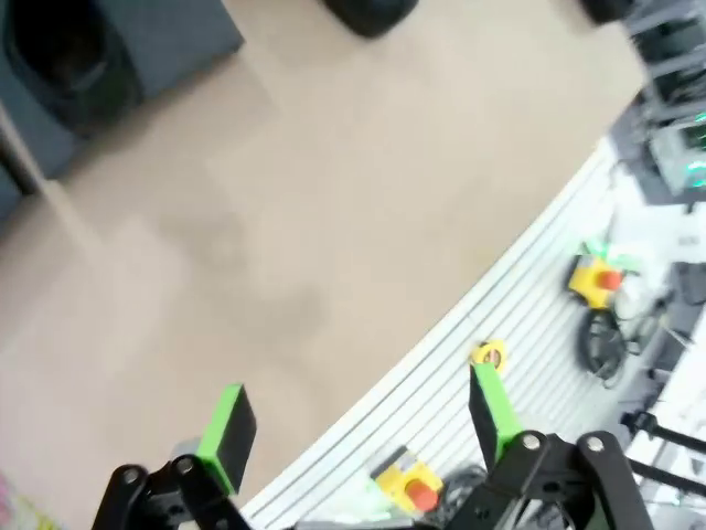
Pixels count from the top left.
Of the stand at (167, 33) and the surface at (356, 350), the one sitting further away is the surface at (356, 350).
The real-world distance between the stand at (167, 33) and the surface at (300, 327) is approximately 30 cm.
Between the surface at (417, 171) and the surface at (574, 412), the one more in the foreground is the surface at (417, 171).
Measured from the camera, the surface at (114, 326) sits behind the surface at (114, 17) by 9 cm.
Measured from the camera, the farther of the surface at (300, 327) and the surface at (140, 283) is the surface at (300, 327).
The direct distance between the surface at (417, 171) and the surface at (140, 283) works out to 31 cm.
